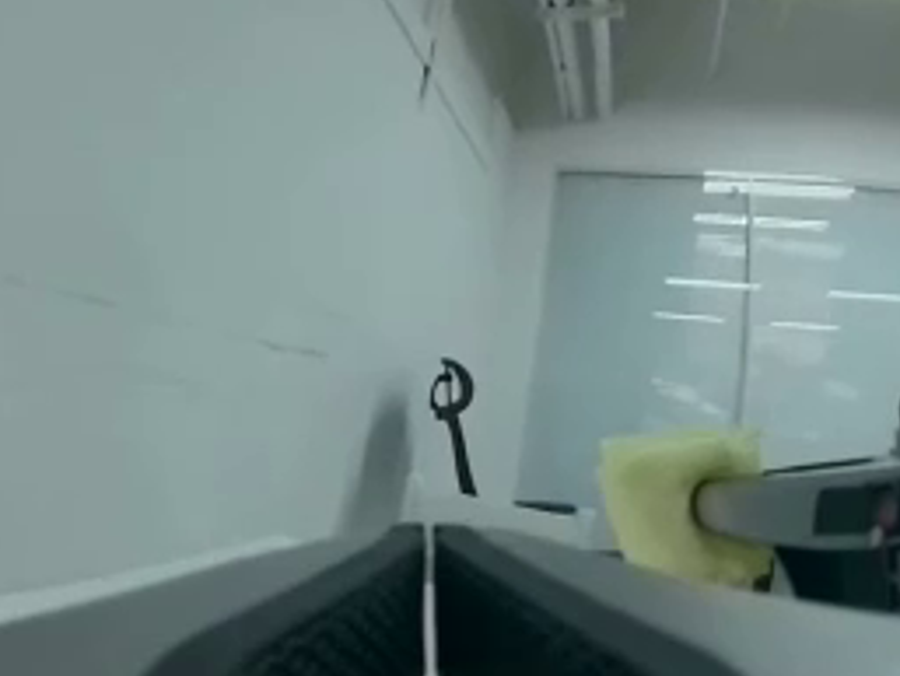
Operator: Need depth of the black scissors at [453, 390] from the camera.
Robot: 201.6 cm
